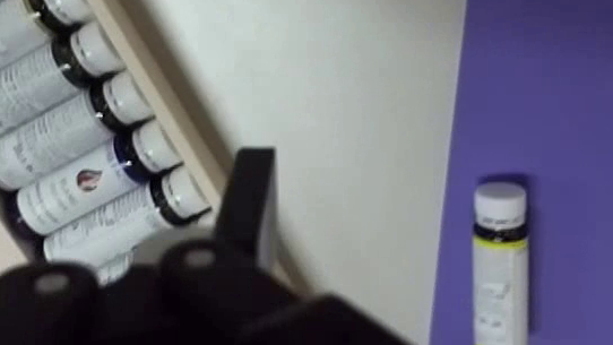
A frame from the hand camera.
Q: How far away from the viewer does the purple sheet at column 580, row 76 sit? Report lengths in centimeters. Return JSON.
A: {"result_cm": 35.1}
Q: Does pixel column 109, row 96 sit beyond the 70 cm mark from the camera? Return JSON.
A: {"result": false}
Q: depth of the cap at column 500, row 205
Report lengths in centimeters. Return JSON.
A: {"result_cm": 35.1}
